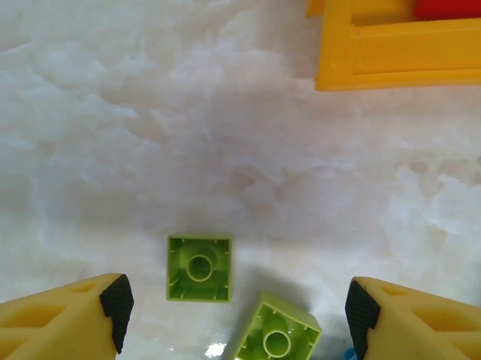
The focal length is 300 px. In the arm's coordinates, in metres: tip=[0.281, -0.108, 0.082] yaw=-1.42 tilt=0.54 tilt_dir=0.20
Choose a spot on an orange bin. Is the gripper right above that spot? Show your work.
Orange bin: at (398, 64)
Going straight down, the gripper lands at: (241, 255)
Offset right in the image ≈ 0.073 m
Offset up in the image ≈ 0.093 m
Image right, in the arm's axes = (cos(yaw), sin(yaw)) = (cos(-1.42), sin(-1.42)) = (0.150, -0.989)
Image up, in the arm's axes = (-sin(yaw), cos(yaw)) = (0.989, 0.150)
Move = offset right × image right + offset up × image up = 0.073 × (0.150, -0.989) + 0.093 × (0.989, 0.150) = (0.103, -0.058) m
New position = tip + move = (0.281, -0.108) + (0.103, -0.058) = (0.384, -0.166) m
Length of the move = √(0.103² + (-0.058)²) = 0.118 m
Lined up (within 0.02 m)? 0.118 ≥ 0.02, so no
